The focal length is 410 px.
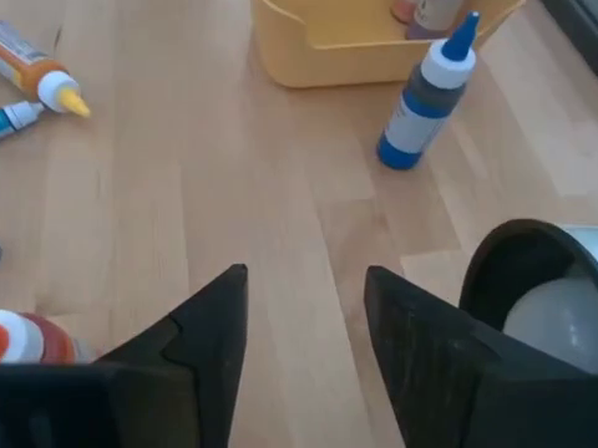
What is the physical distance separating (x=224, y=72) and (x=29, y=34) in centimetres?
17.4

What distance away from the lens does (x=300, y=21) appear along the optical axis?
0.850ft

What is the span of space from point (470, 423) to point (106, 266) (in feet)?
0.75

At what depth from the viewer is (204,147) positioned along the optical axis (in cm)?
29.2

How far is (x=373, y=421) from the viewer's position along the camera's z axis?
0.726 ft

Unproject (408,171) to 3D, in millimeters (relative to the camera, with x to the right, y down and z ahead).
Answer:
(79, -39, 304)

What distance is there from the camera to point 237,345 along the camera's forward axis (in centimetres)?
9.1

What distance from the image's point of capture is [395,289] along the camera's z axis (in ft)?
0.30

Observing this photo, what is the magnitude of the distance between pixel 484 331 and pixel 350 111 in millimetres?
274

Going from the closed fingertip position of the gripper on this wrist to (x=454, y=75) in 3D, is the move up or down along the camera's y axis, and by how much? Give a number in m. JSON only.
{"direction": "up", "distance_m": 0.105}

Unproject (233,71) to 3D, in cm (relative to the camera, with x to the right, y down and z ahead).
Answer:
(-5.5, -12.7, 33.1)

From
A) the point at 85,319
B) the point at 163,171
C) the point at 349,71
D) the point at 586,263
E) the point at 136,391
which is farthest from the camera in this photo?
the point at 349,71

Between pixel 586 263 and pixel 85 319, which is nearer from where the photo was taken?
pixel 586 263

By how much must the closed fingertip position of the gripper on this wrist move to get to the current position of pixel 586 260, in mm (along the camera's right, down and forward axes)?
(78, -9, 8)

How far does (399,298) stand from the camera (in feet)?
0.29

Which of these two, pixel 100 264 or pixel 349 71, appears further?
pixel 349 71

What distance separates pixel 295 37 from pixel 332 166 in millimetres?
91

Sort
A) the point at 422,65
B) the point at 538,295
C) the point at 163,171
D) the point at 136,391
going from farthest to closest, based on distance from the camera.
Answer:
1. the point at 163,171
2. the point at 422,65
3. the point at 538,295
4. the point at 136,391

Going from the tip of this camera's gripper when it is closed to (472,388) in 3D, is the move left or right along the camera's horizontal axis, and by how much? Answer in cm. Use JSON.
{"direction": "right", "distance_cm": 2.5}

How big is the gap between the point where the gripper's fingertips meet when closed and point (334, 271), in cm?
15.1

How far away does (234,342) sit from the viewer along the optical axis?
3.43 inches

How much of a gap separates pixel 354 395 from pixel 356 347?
0.03 m

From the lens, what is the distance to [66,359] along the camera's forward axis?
0.16 m

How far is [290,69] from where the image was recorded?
30.0cm

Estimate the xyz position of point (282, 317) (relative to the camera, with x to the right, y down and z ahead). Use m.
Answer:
(-0.010, 0.056, 0.241)

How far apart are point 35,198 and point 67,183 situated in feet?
0.07
